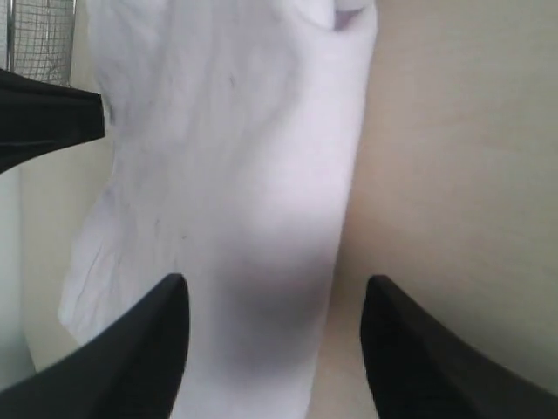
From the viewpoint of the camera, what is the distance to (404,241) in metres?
0.127

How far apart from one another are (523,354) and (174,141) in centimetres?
19.0

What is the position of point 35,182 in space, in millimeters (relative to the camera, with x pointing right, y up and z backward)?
(-374, 15, -668)

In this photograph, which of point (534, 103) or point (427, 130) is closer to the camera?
point (534, 103)

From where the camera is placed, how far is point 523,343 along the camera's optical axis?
0.332 ft

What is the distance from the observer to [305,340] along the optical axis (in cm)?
15.9

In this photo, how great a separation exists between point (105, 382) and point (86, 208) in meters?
0.380

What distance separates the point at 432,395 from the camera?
0.073m

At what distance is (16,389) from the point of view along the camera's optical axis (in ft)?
0.208

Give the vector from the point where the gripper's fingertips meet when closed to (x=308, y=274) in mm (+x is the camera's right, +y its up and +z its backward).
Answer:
(11, 3, -31)

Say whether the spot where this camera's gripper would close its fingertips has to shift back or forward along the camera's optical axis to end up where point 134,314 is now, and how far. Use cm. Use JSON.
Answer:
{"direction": "back", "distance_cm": 2.9}

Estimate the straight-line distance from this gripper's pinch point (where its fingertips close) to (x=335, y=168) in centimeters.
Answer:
4.9

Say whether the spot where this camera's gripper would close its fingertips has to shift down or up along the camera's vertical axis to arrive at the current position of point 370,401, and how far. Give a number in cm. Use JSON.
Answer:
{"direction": "down", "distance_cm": 3.6}

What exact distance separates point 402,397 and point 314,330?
72 mm

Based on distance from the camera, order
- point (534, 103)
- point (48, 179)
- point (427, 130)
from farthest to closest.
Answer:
point (48, 179)
point (427, 130)
point (534, 103)

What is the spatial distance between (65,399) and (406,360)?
0.061 m

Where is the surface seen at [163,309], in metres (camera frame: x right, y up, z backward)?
(-0.025, -0.026, -0.094)

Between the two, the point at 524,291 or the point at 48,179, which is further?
the point at 48,179

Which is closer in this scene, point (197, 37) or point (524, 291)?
point (524, 291)

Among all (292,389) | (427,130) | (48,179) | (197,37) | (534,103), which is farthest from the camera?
(48,179)

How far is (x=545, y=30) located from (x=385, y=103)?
0.045 m

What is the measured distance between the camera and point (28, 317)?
30.83 inches

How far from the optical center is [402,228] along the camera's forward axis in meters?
0.127

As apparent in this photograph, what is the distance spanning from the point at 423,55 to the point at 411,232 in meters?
0.050

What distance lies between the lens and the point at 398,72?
126mm

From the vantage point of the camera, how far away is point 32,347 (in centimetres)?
77.1

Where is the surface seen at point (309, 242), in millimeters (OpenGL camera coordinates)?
(11, -17, -149)
